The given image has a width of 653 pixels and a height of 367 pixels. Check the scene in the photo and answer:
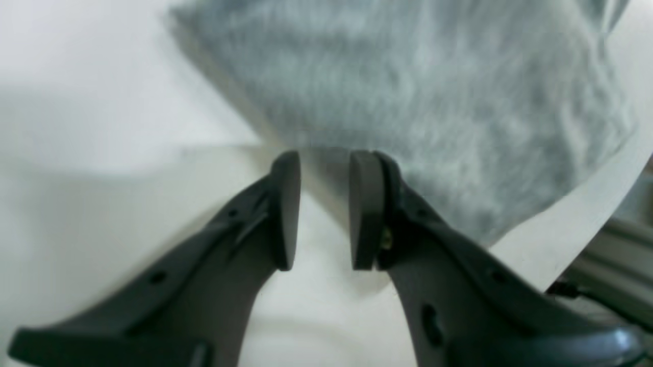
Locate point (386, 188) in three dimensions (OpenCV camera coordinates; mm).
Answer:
(18, 1, 89)

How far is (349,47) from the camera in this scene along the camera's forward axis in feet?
0.453

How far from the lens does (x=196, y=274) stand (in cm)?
6.0

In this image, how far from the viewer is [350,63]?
0.140 metres

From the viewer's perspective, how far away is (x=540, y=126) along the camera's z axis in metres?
0.169

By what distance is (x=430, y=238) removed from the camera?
2.83 inches

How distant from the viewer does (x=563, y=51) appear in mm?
160

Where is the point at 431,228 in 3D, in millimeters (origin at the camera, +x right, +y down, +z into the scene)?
(27, 11, 74)

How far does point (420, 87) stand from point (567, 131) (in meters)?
0.104

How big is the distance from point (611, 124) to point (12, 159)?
33.5cm

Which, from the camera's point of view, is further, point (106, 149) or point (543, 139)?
point (543, 139)

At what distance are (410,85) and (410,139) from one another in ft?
0.094

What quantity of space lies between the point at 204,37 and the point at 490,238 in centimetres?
20.0

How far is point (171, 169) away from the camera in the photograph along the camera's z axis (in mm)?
133

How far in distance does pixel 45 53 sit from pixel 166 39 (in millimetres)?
50

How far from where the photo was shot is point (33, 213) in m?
0.126

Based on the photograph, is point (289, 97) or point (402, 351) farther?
point (402, 351)

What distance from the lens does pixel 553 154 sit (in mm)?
175

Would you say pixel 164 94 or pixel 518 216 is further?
pixel 518 216

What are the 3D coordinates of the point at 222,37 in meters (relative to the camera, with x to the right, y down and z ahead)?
(-0.050, -0.069, 0.127)

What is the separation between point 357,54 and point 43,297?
0.193 meters
